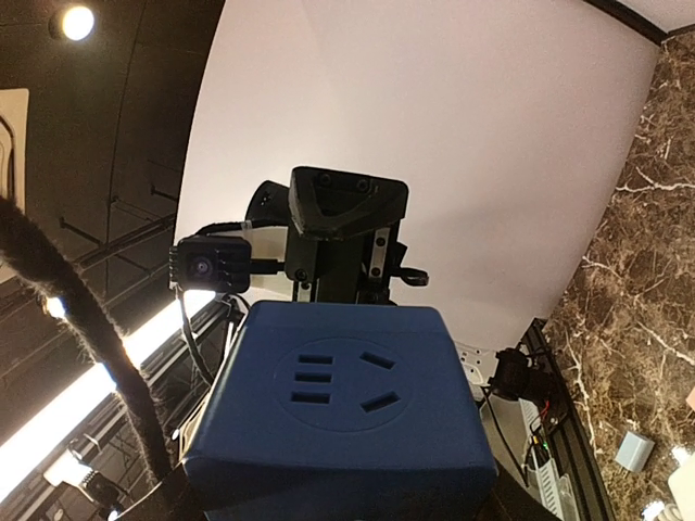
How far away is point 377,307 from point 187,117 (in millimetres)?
3798

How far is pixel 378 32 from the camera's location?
0.650 metres

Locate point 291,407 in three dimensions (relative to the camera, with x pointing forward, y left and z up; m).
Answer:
(0.071, 0.009, -0.030)

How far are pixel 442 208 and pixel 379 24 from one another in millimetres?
406

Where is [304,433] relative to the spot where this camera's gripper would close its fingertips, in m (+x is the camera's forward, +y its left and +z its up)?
(-0.028, 0.007, 0.019)

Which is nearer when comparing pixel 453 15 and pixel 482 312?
pixel 453 15

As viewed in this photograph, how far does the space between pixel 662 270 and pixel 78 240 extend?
3620mm

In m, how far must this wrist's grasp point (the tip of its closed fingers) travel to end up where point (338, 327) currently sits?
0.035

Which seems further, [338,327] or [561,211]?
[561,211]

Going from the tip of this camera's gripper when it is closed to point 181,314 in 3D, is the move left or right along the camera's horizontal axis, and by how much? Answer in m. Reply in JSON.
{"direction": "left", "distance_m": 0.110}

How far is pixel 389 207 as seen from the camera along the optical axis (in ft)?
0.616

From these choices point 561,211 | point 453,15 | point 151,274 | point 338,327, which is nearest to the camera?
point 338,327

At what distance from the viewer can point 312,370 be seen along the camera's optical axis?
0.266 ft

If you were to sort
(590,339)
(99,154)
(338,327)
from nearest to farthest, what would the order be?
(338,327), (590,339), (99,154)

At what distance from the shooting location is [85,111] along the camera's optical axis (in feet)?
7.289

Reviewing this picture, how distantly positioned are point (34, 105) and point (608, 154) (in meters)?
2.973

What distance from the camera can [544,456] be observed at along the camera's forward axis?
1.715 ft

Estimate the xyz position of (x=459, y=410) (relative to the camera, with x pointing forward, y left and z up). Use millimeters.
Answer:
(71, -26, -31)

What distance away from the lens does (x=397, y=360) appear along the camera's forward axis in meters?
0.085

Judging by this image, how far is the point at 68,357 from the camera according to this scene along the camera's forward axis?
249.5cm

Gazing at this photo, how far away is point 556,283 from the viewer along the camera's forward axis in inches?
29.11

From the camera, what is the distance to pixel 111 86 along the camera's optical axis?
91.72 inches

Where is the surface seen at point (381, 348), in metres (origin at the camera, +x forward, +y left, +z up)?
(0.089, -0.011, -0.021)

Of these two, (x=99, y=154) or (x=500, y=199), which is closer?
(x=500, y=199)

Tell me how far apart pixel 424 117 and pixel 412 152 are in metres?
0.076

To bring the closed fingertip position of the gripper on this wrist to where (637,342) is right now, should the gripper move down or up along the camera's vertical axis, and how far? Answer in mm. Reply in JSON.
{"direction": "down", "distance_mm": 67}

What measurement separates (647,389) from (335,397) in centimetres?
52.5
